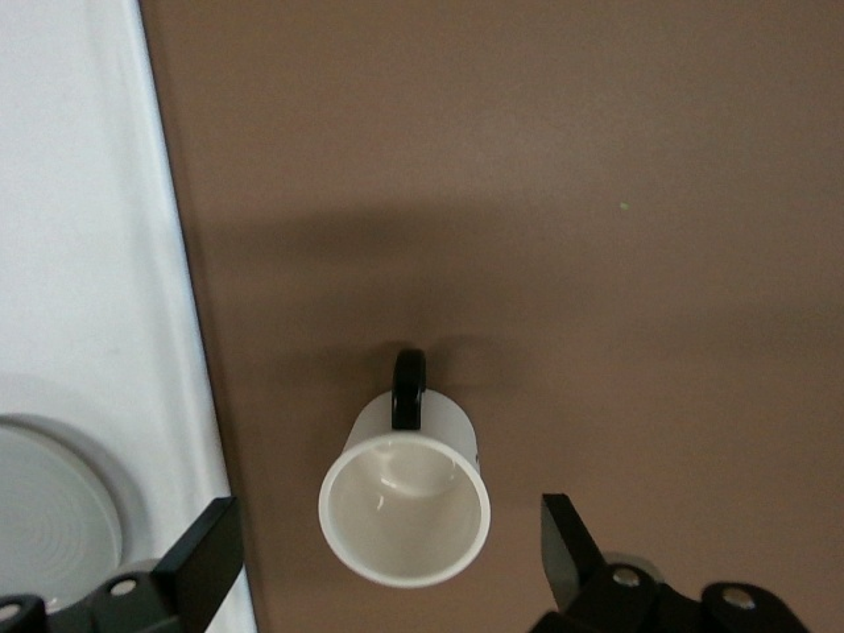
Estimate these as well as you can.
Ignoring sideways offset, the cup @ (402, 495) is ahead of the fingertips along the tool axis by 19.0 centimetres.
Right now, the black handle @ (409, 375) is 13.8 centimetres from the gripper tips.
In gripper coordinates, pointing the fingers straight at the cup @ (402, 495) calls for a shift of 0.3 centimetres left and 8.9 centimetres down.
